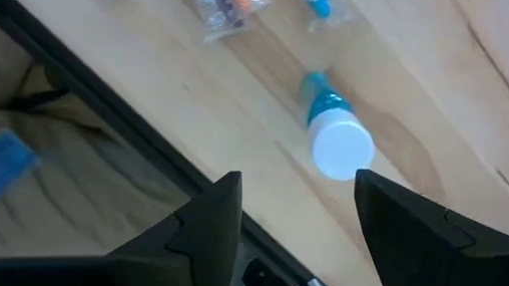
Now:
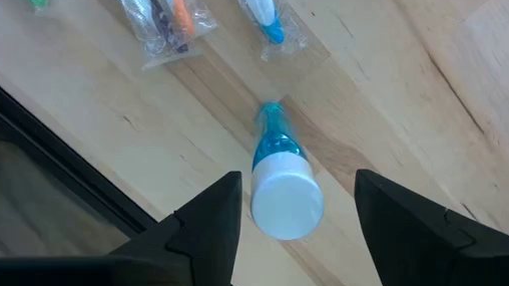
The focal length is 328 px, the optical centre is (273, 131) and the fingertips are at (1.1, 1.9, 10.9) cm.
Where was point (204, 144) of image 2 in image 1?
[255, 110]
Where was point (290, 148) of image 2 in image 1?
[340, 104]
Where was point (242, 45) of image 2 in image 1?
[292, 19]
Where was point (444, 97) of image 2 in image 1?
[481, 68]
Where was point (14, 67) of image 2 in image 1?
[93, 44]
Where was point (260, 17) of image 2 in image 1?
out of view
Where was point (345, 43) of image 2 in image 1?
[386, 16]
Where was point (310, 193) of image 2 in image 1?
[362, 137]
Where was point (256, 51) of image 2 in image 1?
[303, 25]
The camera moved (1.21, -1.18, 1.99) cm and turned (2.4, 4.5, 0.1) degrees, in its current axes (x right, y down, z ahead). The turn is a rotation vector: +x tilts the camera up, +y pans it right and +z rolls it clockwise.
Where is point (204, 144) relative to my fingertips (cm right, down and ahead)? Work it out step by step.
In image 1: (255, 110)
Lens distortion: small
Without the rotation = (255, 110) rotated by (-2.4, -4.5, -0.1) degrees = (229, 124)
Shift in x = 229 − 204 = 25 px
Pixels from centre = 229 − 273 = -44 px
Depth = (focal length × move right − pixels from centre × move ahead) ÷ shift = (328 × 1.21 − (-44) × 1.99) ÷ 25 = (396.88 − (-87.56)) ÷ 25 = 484.44 ÷ 25 = 19.4 cm
Right of the camera = (x − centre x) × depth ÷ focal length = (204 − 273) × 19.4 ÷ 328 = -4.1 cm
Down from the camera = (y − centre y) × depth ÷ focal length = (144 − 131) × 19.4 ÷ 328 = 0.8 cm
From the fingertips = (right, down, depth) − fingertips = (-4.1, 0.8, 19.4) − (1.1, 1.9, 10.9) = (-5.2, -1.1, 8.5) cm
Would closing now pinch that exact spot? no
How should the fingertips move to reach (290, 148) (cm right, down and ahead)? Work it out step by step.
In image 1: (340, 104)
Lens distortion: small
Without the rotation = (340, 104) rotated by (-2.4, -4.5, -0.1) degrees = (313, 118)
Shift in y = 118 − 148 = -30 px
Pixels from centre = 118 − 131 = -13 px
Depth = (focal length × move down − pixels from centre × move ahead) ÷ shift = (328 × (-1.18) − (-13) × 1.99) ÷ (-30) = (-387.04 − (-25.87)) ÷ (-30) = -361.17 ÷ (-30) = 12.0 cm
Right of the camera = (x − centre x) × depth ÷ focal length = (290 − 273) × 12.0 ÷ 328 = 0.6 cm
Down from the camera = (y − centre y) × depth ÷ focal length = (148 − 131) × 12.0 ÷ 328 = 0.6 cm
From the fingertips = (right, down, depth) − fingertips = (0.6, 0.6, 12.0) − (1.1, 1.9, 10.9) = (-0.5, -1.3, 1.1) cm
Would closing now pinch that exact spot? maybe
